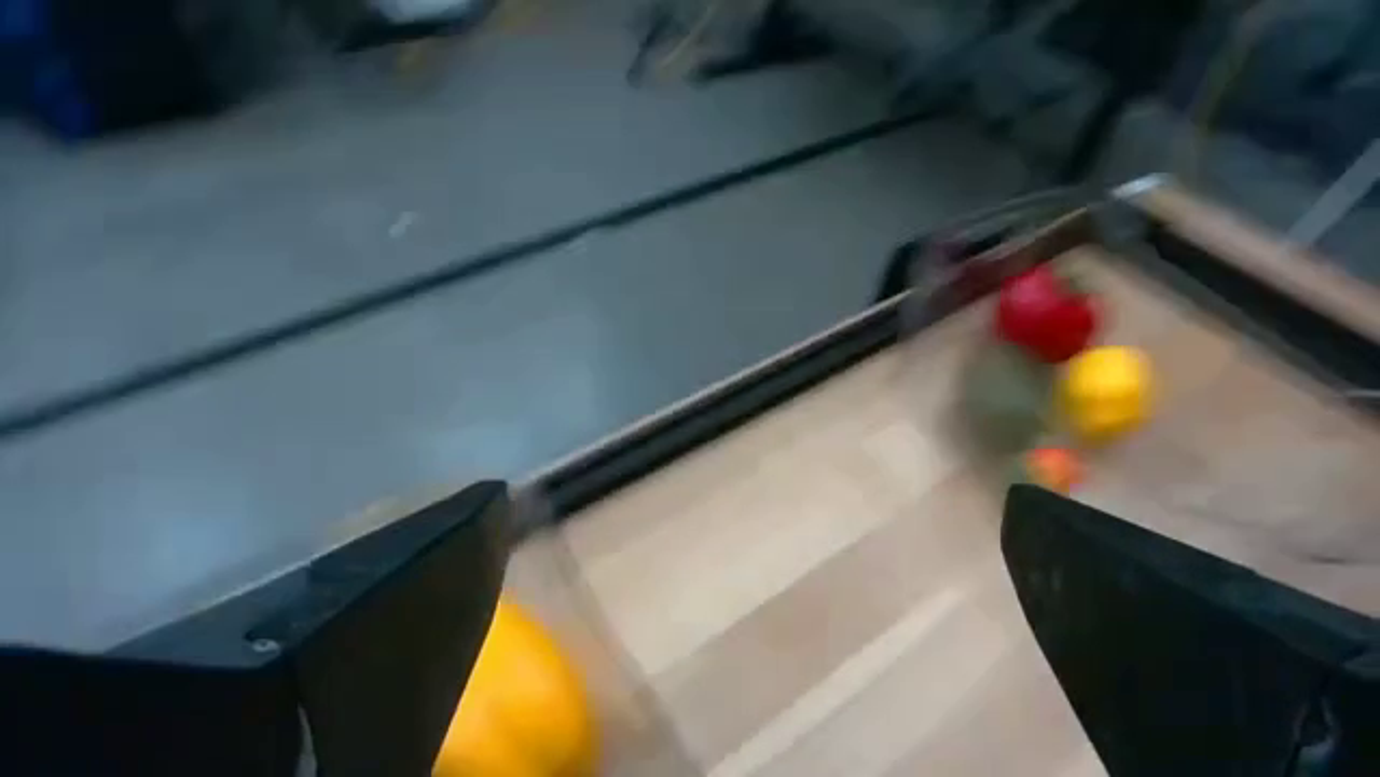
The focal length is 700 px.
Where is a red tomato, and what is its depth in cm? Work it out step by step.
Pixel: (1046, 314)
Edge pixels: (1003, 286), (1085, 345)
Span in the image = √((1085 − 1003)² + (345 − 286)²) = 101 px
Real span ≈ 6.5 cm
Depth = focal length × real span ÷ span in the image = 700 × 6.5 ÷ 101 = 45.0 cm
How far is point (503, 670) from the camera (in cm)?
25.1
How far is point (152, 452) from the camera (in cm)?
140.3
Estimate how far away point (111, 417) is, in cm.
145.2
